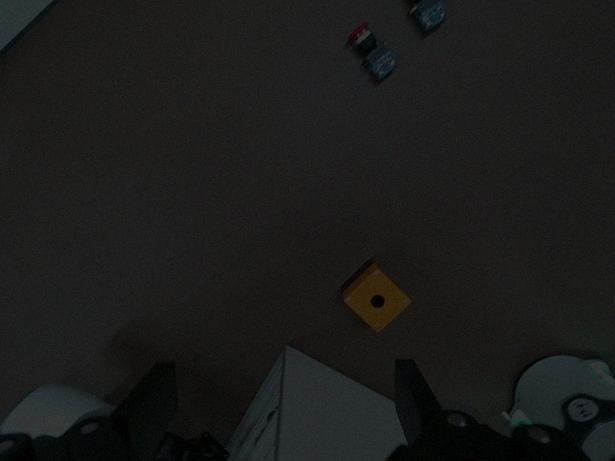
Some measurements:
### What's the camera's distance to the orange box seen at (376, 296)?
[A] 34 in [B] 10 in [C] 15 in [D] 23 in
D

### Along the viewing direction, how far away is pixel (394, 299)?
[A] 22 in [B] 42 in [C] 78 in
A

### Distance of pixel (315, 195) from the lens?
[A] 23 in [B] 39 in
A

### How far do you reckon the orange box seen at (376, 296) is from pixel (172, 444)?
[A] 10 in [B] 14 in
B

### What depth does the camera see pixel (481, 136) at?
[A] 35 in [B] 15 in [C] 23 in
C

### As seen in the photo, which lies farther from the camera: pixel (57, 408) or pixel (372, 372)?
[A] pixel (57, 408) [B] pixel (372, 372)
B

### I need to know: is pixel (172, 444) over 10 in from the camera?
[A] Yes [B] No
A

